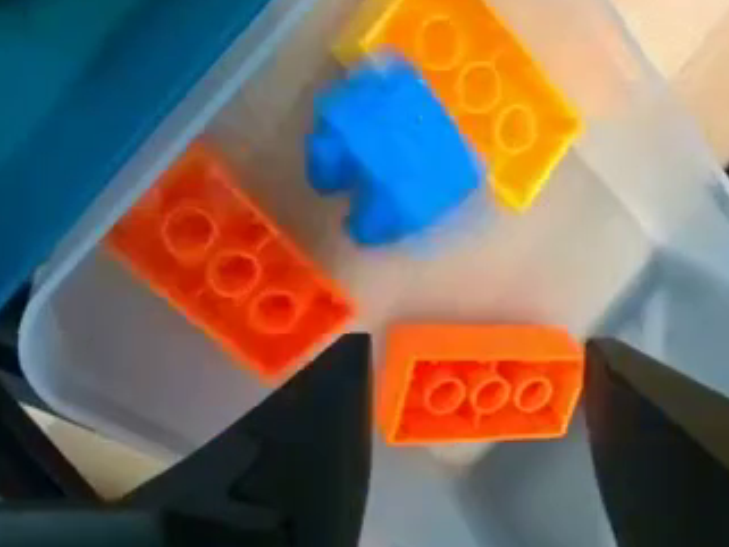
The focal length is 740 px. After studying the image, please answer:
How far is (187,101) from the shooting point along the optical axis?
12.5cm

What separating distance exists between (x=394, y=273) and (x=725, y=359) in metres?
0.109

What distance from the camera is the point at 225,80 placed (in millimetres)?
122

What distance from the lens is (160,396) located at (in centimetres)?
19.7

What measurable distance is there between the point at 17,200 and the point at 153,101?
0.184ft

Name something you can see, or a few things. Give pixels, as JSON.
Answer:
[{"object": "blue brick", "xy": [391, 166]}, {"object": "clear bin", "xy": [727, 303]}]

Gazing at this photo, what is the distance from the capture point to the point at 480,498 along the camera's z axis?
259mm

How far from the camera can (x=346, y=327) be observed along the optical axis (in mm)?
231

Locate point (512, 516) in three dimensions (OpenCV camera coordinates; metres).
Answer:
(0.051, 0.083, 0.254)

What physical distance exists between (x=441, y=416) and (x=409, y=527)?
3.5 cm

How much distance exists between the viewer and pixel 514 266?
0.242 meters

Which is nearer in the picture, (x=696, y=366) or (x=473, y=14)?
(x=473, y=14)

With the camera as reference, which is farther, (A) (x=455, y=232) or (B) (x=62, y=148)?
(A) (x=455, y=232)

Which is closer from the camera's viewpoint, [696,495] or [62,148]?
[696,495]

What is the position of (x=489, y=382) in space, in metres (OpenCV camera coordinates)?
(0.039, 0.034, 0.230)

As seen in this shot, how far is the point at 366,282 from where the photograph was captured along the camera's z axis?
0.227 m

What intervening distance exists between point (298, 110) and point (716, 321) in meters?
0.151

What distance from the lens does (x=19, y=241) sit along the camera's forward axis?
136 millimetres
